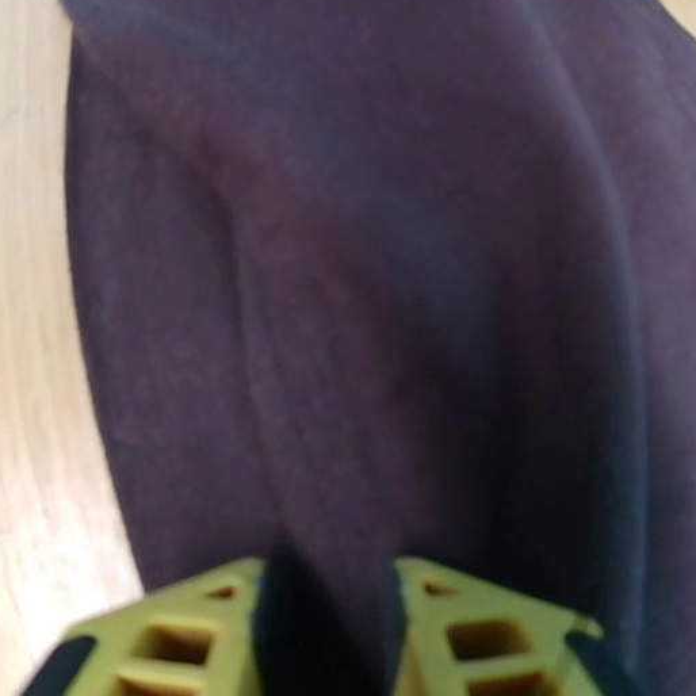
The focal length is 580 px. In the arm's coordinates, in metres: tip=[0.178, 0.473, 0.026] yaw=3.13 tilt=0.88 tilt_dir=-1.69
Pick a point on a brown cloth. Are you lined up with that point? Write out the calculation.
Brown cloth: pixel (446, 274)
Going straight down, the gripper lands at: (342, 580)
Error right in the image ~ 0.021 m
Error up in the image ~ 0.059 m
Image right, in the arm's axes = (cos(yaw), sin(yaw)) = (cos(3.13), sin(3.13)) = (-1.000, 0.012)
Image up, in the arm's axes = (-sin(yaw), cos(yaw)) = (-0.012, -1.000)
Move = error right * image right + error up * image up = 0.021 * (-1.000, 0.012) + 0.059 * (-0.012, -1.000) = (-0.022, -0.059) m
Target = tip + move = (0.178, 0.473) + (-0.022, -0.059) = (0.156, 0.414) m
Length of the move = sqrt((-0.022)**2 + (-0.059)**2) = 0.063 m
Lined up (within 0.02 m)? 0.063 >= 0.02, so no
